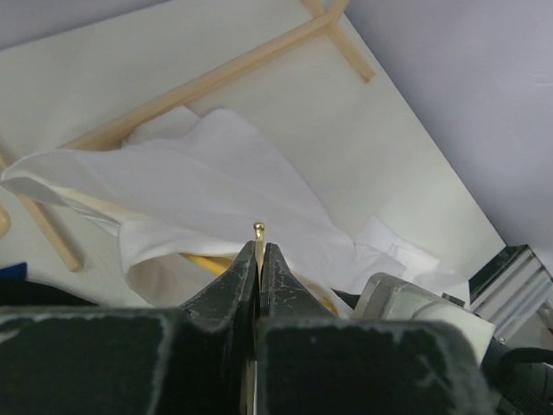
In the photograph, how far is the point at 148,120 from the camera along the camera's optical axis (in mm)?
537

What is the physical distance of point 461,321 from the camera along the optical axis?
0.133m

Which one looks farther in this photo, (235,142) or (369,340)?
(235,142)

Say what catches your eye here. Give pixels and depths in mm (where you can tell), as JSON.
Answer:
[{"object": "white shirt", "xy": [217, 179], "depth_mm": 533}, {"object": "hanger", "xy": [257, 230]}]

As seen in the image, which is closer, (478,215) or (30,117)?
(30,117)

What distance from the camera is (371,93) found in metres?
0.674

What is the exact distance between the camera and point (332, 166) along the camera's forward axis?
2.001 ft

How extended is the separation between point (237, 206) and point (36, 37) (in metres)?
0.408

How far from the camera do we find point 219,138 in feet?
1.864

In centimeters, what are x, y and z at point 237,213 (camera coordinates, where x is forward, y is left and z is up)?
(49.9, 5.6, -0.8)

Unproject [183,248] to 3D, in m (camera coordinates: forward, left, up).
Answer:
(0.205, 0.054, -0.024)

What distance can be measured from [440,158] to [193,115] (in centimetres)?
47.3

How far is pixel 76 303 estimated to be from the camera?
1.442ft

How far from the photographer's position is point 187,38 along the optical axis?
1.975 ft

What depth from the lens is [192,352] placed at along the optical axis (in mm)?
44

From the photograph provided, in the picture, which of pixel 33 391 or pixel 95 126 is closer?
pixel 33 391

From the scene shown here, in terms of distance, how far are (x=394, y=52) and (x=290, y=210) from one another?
40.9 centimetres

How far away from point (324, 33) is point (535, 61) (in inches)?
14.02
